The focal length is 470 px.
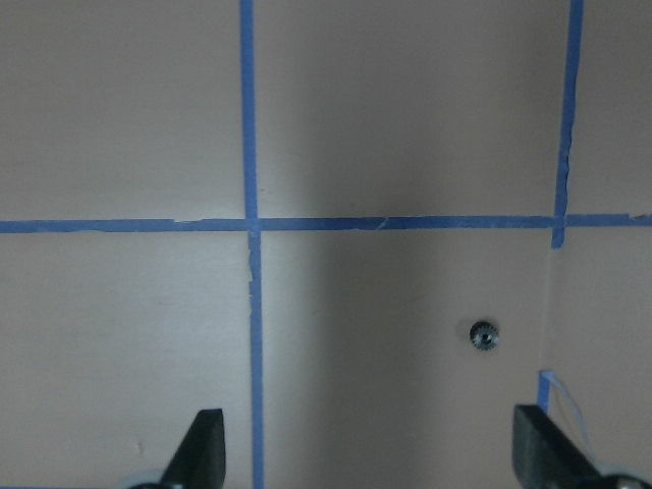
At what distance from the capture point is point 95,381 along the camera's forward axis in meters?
0.404

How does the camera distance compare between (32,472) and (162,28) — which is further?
(32,472)

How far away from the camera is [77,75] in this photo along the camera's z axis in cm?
36.2

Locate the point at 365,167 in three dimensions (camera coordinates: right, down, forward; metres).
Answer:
(0.028, -0.062, 0.369)

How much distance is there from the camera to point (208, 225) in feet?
1.243

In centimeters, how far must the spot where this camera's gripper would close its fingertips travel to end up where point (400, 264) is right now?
23.0

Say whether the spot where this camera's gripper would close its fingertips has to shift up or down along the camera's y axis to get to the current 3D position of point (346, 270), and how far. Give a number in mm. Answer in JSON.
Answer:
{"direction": "up", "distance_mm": 38}

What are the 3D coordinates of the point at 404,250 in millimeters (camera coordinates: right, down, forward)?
(61, 3, 379)

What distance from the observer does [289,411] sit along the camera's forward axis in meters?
0.405

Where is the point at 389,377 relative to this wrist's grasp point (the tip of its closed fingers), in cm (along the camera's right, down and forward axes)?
(3.9, 5.3, 23.7)

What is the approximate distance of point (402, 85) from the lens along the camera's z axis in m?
0.358

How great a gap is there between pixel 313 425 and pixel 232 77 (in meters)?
0.292

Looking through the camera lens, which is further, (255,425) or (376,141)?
(255,425)

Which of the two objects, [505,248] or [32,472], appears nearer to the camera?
[505,248]

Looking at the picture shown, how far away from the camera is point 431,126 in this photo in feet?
1.189

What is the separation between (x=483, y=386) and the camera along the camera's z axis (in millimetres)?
397

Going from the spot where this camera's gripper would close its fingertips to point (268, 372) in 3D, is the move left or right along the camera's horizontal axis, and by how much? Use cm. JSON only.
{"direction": "left", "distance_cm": 6.3}

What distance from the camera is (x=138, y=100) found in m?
0.364

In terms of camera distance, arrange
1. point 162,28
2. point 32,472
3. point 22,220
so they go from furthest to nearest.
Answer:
point 32,472 → point 22,220 → point 162,28

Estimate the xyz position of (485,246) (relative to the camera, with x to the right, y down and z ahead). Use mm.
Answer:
(125, 0, 377)

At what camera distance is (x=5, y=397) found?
408 mm

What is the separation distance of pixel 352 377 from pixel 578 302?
19.4 centimetres

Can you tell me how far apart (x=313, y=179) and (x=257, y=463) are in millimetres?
251

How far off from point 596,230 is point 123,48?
0.392 m

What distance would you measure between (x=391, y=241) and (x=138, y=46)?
245 mm

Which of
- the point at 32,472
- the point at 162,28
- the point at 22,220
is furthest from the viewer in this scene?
the point at 32,472

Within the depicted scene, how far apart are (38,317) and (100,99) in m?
0.188
